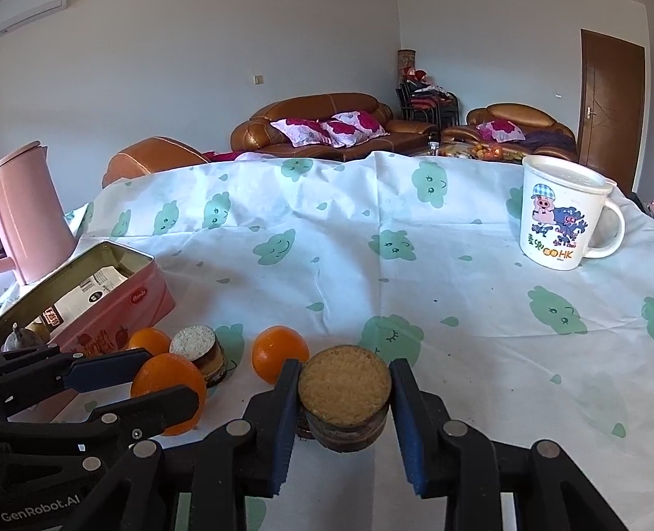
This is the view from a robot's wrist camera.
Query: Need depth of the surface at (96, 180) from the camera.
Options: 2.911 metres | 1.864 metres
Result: 1.864 metres
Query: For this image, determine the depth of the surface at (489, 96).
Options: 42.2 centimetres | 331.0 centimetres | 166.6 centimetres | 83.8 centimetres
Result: 331.0 centimetres
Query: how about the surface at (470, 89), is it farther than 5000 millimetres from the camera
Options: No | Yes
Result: No
